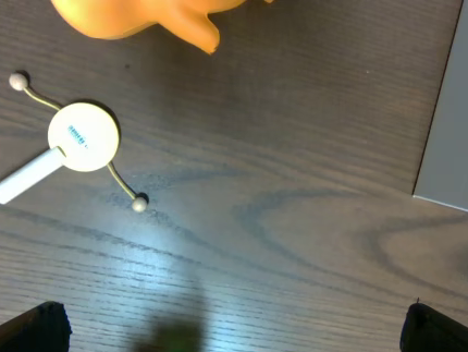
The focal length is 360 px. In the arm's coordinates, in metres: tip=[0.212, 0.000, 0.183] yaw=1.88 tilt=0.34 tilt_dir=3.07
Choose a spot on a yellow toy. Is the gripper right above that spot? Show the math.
Yellow toy: pixel (110, 20)
Going straight down, the gripper lands at: (197, 203)
Error right in the image ≈ -0.054 m
Error up in the image ≈ 0.121 m
Image right, in the arm's axes = (cos(yaw), sin(yaw)) = (cos(1.88), sin(1.88)) = (-0.304, 0.953)
Image up, in the arm's axes = (-sin(yaw), cos(yaw)) = (-0.953, -0.304)
Move = error right · image right + error up · image up = -0.054 · (-0.304, 0.953) + 0.121 · (-0.953, -0.304) = (-0.099, -0.088) m
Goal = tip + move = (0.212, 0.000) + (-0.099, -0.088) = (0.113, -0.088) m
Distance to move = √((-0.099)² + (-0.088)²) = 0.132 m
Lined up (within 0.02 m)? 0.132 ≥ 0.02, so no
